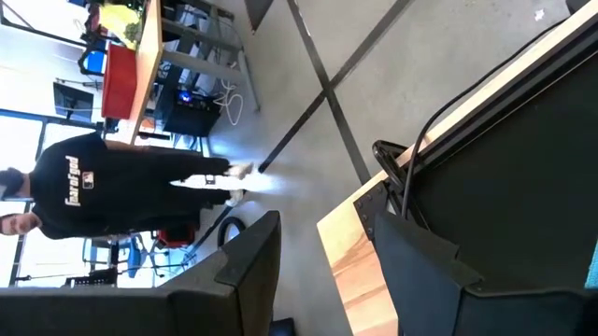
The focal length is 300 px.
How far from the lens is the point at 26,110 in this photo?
297.0 cm

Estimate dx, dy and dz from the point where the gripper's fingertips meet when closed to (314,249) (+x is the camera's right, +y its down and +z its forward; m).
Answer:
(0.065, 0.446, 1.686)

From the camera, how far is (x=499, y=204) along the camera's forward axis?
0.311 m

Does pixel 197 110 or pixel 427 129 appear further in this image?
pixel 197 110

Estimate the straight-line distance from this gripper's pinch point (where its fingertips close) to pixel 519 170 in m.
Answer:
0.281

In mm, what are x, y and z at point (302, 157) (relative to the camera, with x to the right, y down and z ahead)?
(4, -92, 1977)

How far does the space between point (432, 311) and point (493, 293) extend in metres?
0.020

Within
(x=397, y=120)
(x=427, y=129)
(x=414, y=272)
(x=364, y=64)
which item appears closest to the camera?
(x=414, y=272)

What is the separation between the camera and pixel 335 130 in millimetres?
1748

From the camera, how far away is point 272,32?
2.474 metres

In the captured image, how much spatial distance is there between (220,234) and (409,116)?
200.8 cm

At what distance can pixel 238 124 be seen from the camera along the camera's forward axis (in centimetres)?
277.6

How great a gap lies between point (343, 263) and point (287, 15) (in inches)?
89.98

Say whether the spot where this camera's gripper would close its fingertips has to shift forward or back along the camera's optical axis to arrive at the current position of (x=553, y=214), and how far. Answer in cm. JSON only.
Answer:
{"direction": "forward", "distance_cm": 16.5}

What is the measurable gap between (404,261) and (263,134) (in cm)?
235.8

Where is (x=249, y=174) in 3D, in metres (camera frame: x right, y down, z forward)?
(-0.430, 0.023, 2.523)

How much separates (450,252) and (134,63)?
115.61 inches

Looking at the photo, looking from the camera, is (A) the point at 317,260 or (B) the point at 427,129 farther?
(A) the point at 317,260

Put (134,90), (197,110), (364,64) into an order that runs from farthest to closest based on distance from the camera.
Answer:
(197,110) > (134,90) > (364,64)

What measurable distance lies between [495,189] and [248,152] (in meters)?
2.372

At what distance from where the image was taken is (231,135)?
2878 mm

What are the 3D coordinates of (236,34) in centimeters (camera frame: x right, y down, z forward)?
(-65.1, -138.1, 302.8)

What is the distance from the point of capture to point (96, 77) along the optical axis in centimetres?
311.4

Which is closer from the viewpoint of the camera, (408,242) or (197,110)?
(408,242)

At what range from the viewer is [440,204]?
361 millimetres

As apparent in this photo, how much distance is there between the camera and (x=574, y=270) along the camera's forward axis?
0.259 m

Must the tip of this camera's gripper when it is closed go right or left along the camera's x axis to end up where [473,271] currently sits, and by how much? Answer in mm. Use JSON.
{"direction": "right", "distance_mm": 26}
